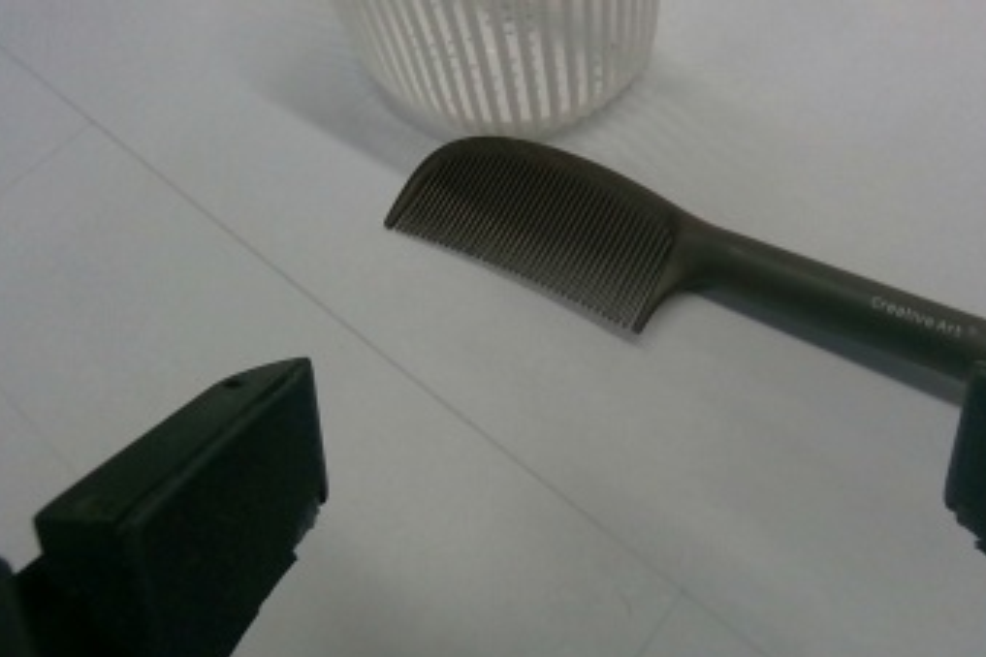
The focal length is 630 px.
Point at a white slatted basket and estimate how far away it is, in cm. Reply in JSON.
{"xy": [498, 53], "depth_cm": 20.0}
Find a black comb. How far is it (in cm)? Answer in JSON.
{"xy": [644, 254], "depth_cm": 21.0}
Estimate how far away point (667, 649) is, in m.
0.169
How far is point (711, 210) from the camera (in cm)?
22.3
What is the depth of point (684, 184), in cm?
22.8
